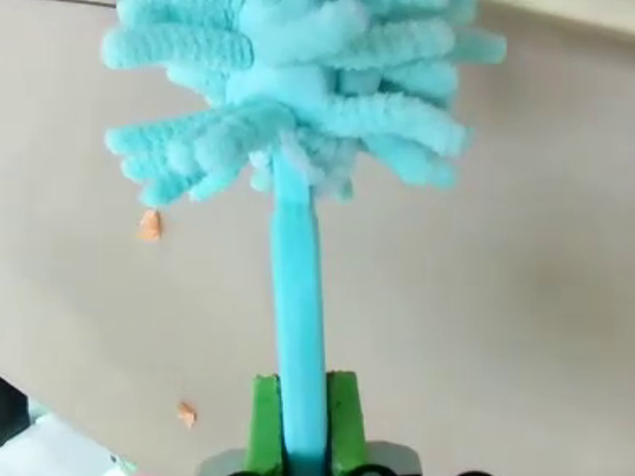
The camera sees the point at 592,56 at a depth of 26.8 cm.
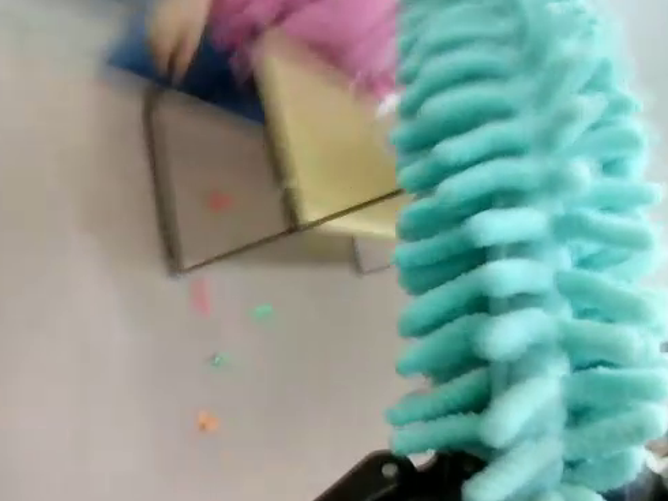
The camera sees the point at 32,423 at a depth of 31.8 cm.
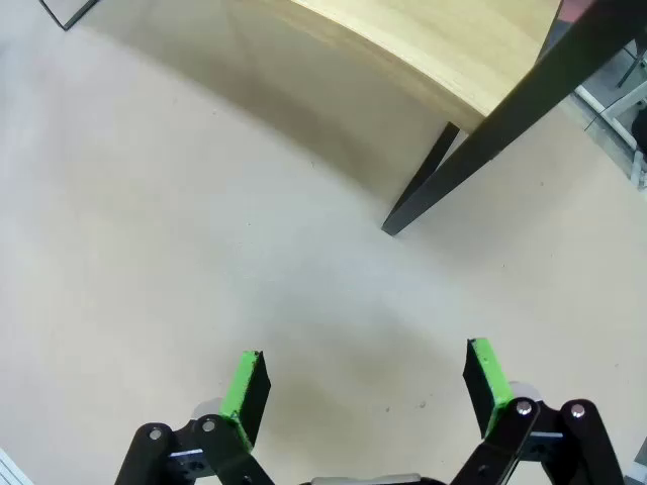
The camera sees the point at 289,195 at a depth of 25.3 cm.
